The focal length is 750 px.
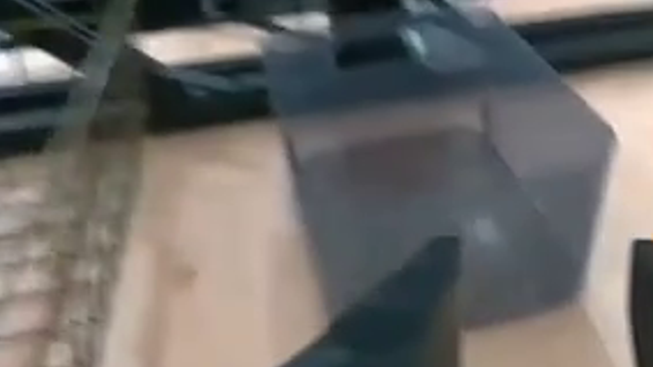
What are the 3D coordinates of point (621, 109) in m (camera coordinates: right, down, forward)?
(0.197, -0.049, 0.473)

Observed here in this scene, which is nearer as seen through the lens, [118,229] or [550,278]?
[550,278]

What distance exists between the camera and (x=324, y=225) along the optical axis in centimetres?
29.0

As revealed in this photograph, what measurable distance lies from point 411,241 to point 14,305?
0.694ft

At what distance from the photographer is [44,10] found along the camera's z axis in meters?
0.481

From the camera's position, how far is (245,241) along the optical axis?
41.5 centimetres

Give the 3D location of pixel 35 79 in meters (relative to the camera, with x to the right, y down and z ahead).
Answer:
(-0.198, -0.074, 0.571)

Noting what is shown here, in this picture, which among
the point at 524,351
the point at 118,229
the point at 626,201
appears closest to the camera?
the point at 524,351

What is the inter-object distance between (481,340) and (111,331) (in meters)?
0.169

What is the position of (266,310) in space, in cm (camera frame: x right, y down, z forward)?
(-2.6, 5.9, 36.7)

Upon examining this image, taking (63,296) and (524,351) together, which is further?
(63,296)

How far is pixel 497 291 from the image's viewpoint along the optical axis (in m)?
0.319

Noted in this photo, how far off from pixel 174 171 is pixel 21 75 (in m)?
0.172

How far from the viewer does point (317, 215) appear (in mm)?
292

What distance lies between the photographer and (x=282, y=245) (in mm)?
406

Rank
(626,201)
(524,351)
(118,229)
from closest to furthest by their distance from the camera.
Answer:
(524,351)
(626,201)
(118,229)

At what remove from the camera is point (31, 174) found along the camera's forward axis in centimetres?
50.6

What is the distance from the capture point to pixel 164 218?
44.4cm

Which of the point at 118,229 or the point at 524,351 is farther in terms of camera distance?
the point at 118,229

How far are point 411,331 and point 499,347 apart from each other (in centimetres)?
26.3

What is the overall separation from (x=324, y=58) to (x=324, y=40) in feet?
0.069

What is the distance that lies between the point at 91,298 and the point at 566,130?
241 millimetres

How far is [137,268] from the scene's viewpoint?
40.9 centimetres
